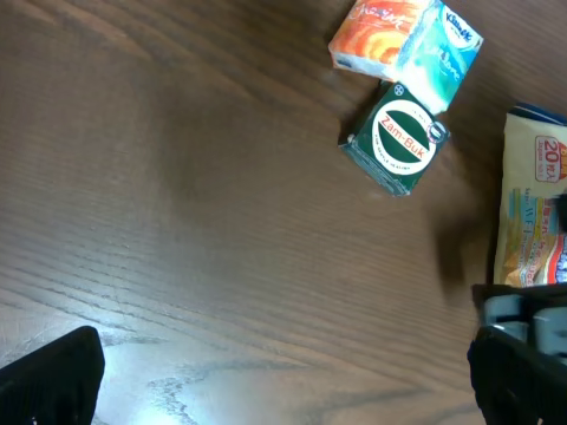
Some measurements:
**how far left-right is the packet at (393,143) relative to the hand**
3.3 inches right

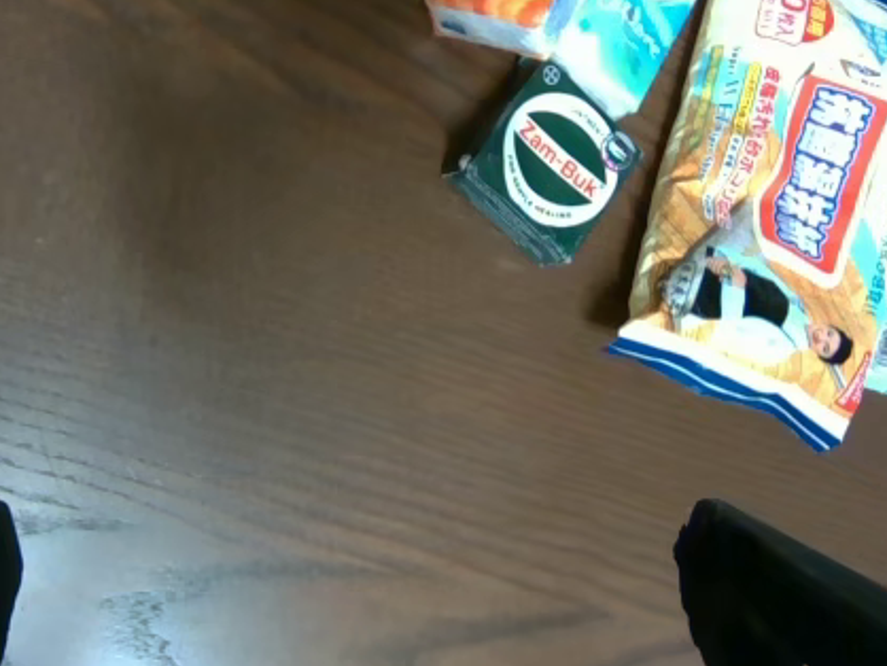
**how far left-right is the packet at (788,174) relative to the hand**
7.7 inches right

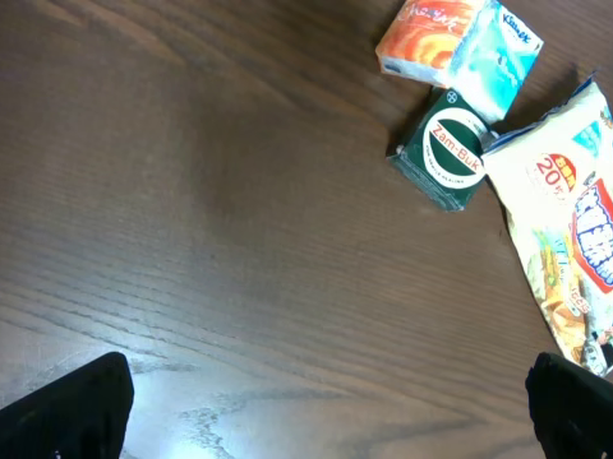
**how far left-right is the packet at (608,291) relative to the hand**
8.7 inches right

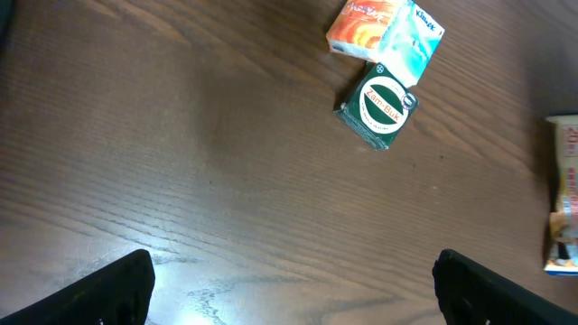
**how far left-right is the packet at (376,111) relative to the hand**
3.3 inches right

